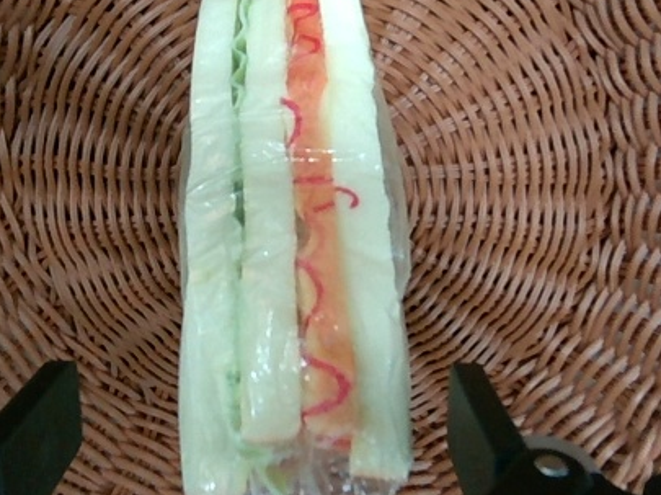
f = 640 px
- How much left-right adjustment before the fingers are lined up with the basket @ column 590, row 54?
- Should be 4.3 inches right.
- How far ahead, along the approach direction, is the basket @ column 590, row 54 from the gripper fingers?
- I'd say 2.9 inches.
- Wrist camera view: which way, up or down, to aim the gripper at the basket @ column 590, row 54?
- Head up to aim at the basket @ column 590, row 54.
